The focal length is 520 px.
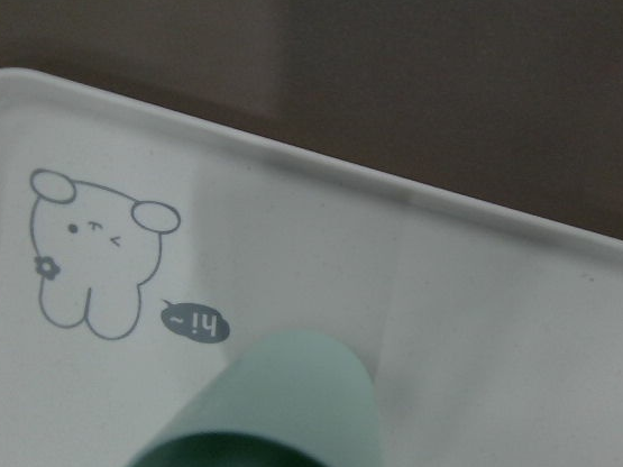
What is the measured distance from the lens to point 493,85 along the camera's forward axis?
18.0 centimetres

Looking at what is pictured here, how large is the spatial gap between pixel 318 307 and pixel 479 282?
0.06 m

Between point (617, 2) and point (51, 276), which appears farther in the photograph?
point (51, 276)

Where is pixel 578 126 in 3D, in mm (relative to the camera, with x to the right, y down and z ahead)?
(94, -38, 180)

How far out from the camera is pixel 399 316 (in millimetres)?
199

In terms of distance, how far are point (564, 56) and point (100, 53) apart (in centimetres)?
16.5

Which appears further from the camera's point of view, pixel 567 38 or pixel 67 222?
pixel 67 222

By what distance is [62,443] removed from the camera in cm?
23.1

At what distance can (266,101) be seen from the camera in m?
0.19

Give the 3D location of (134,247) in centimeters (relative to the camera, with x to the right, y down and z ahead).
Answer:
(-7.0, 0.6, 20.6)

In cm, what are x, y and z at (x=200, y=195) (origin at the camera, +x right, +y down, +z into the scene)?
(-4.2, -1.4, 19.7)

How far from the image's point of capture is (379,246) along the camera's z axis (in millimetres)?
193

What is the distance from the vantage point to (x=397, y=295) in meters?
0.20

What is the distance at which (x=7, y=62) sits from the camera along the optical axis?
198mm

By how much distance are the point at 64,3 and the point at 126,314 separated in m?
0.12

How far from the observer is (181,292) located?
208 millimetres

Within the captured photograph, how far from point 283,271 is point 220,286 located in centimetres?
2.6

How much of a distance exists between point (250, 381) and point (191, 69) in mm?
113

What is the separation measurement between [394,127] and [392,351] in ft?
0.28

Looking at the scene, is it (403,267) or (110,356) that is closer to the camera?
(403,267)

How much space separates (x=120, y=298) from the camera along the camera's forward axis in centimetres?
21.2
